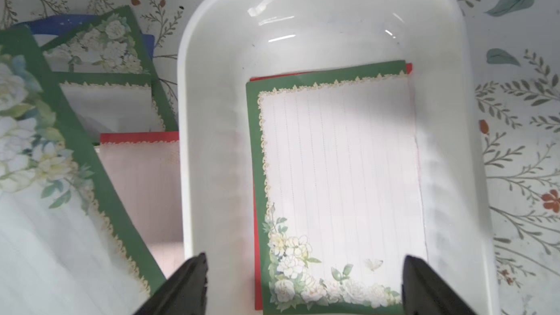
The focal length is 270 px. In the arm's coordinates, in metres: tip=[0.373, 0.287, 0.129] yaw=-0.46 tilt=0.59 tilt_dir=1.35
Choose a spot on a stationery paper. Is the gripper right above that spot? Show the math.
Stationery paper: at (338, 181)
Spot straight below the gripper: (332, 206)
Error right in the picture ≈ 0.005 m
Error up in the picture ≈ 0.018 m
Picture right, in the arm's axes = (cos(yaw), sin(yaw)) = (cos(-0.46), sin(-0.46)) = (0.896, -0.444)
Picture up, in the arm's axes = (-sin(yaw), cos(yaw)) = (0.444, 0.896)
Move = error right × picture right + error up × picture up = 0.005 × (0.896, -0.444) + 0.018 × (0.444, 0.896) = (0.012, 0.014) m
New position = tip + move = (0.373, 0.287) + (0.012, 0.014) = (0.385, 0.301) m
Length of the move = √(0.012² + 0.014²) = 0.018 m
Lined up (within 0.02 m)? 0.018 < 0.02, so yes
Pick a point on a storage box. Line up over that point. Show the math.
Storage box: at (189, 148)
Spot straight below the gripper: (332, 206)
Error right in the picture ≈ -0.083 m
Error up in the picture ≈ 0.040 m
Picture right, in the arm's axes = (cos(yaw), sin(yaw)) = (cos(-0.46), sin(-0.46)) = (0.896, -0.444)
Picture up, in the arm's axes = (-sin(yaw), cos(yaw)) = (0.444, 0.896)
Move = error right × picture right + error up × picture up = -0.083 × (0.896, -0.444) + 0.040 × (0.444, 0.896) = (-0.057, 0.073) m
New position = tip + move = (0.373, 0.287) + (-0.057, 0.073) = (0.316, 0.360) m
Length of the move = √((-0.057)² + 0.073²) = 0.093 m
Already lined up (within 0.02 m)? 0.093 ≥ 0.02, so no
